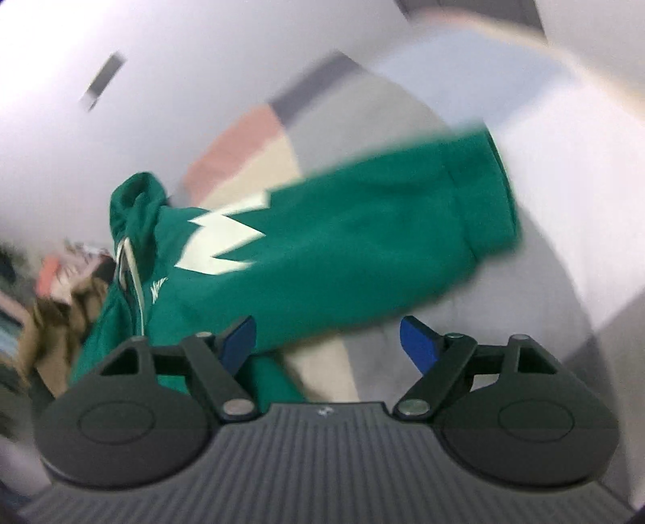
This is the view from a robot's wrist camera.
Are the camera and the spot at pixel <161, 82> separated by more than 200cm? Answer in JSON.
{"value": false}
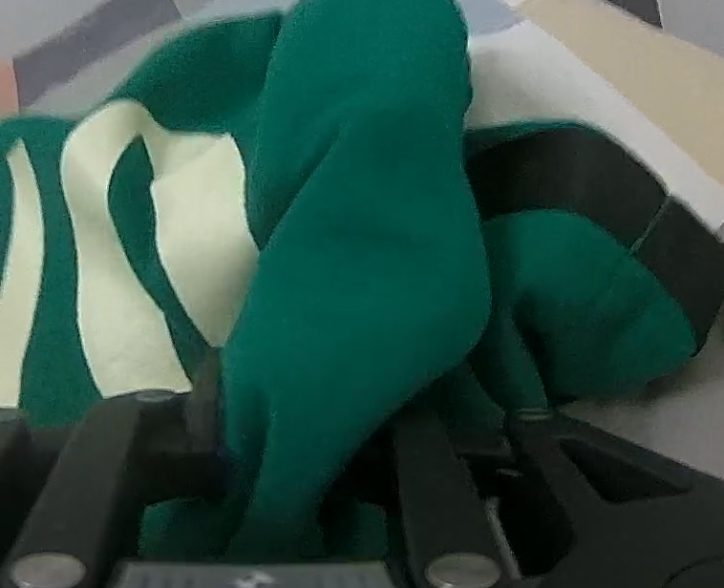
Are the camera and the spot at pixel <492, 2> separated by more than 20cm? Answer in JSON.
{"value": true}
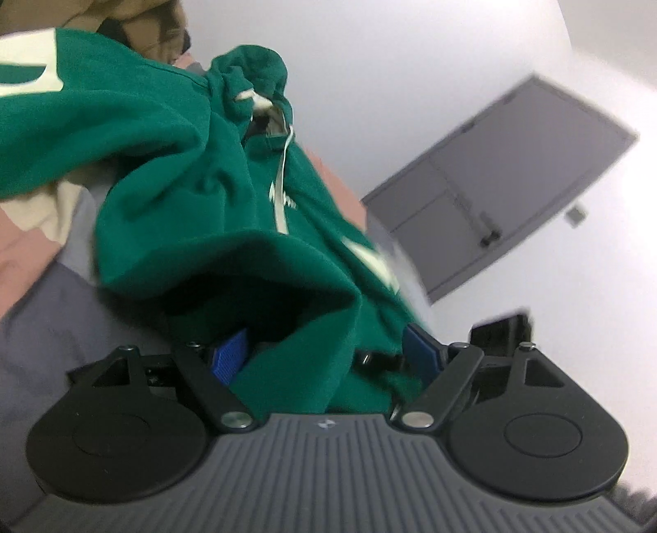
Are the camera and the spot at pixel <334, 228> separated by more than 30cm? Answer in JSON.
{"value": true}
